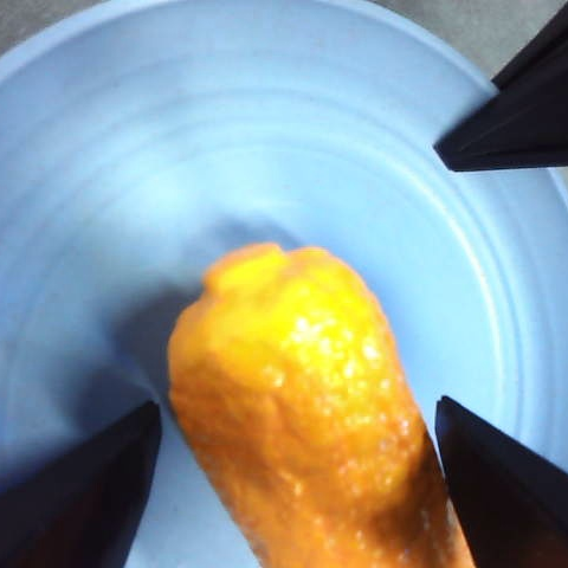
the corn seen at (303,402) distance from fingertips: 0.02 metres
